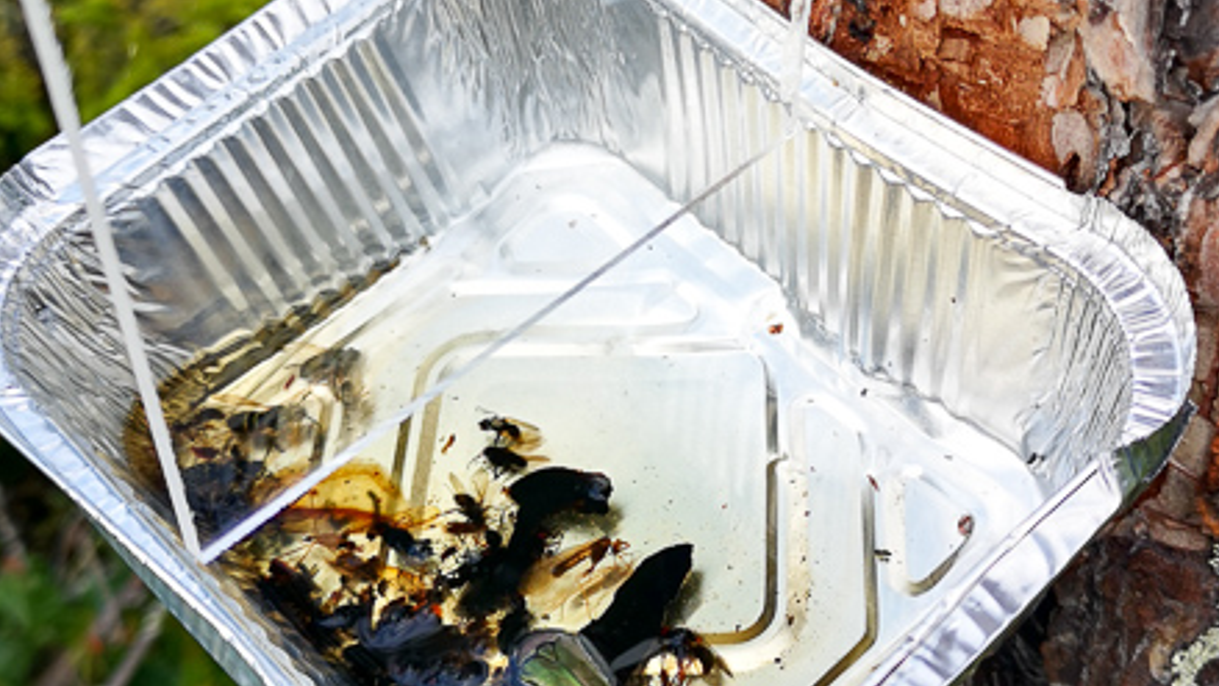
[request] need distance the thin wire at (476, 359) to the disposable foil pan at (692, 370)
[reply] Roughly 4.6 centimetres.
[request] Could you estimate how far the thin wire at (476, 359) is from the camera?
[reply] Roughly 43.0 centimetres.
